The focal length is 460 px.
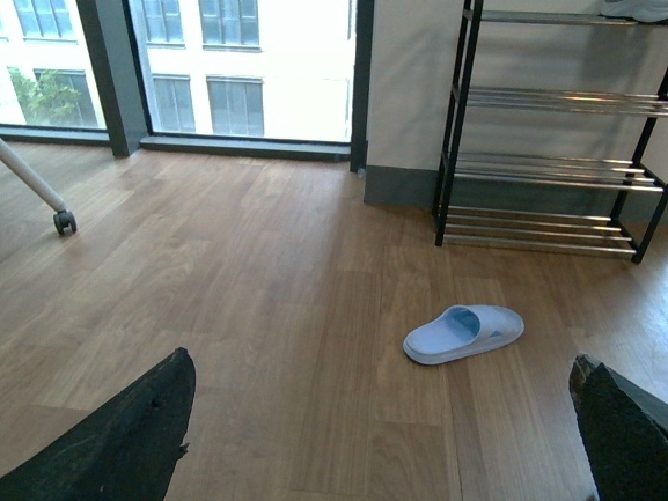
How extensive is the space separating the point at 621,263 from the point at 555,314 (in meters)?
0.317

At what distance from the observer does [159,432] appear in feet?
0.269

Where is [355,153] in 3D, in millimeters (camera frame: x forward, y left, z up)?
(1685, -80, 350)

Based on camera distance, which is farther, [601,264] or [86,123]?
[86,123]

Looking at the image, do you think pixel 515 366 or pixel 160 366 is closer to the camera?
pixel 160 366

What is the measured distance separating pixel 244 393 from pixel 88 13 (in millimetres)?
1605

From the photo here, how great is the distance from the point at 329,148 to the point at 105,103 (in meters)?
0.884

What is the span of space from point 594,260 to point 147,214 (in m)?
1.184

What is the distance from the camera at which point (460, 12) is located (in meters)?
1.138

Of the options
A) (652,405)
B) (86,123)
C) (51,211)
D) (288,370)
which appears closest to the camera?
(652,405)

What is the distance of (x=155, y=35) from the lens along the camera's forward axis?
193.1cm

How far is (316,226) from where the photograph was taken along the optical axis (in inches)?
49.42

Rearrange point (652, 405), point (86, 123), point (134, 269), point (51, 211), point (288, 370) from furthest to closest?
point (86, 123)
point (51, 211)
point (134, 269)
point (288, 370)
point (652, 405)

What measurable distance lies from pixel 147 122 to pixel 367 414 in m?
1.721

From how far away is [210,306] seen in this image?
934mm

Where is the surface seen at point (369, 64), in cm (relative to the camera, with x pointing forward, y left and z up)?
(153.8, -11.8, 61.2)

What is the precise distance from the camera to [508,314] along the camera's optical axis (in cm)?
85.9

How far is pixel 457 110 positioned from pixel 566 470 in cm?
76.6

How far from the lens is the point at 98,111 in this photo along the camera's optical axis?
215.5 cm

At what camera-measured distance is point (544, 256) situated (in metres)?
1.121

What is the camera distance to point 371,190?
140.1 centimetres

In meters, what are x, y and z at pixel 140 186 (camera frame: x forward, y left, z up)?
(1.505, 0.627, 0.206)
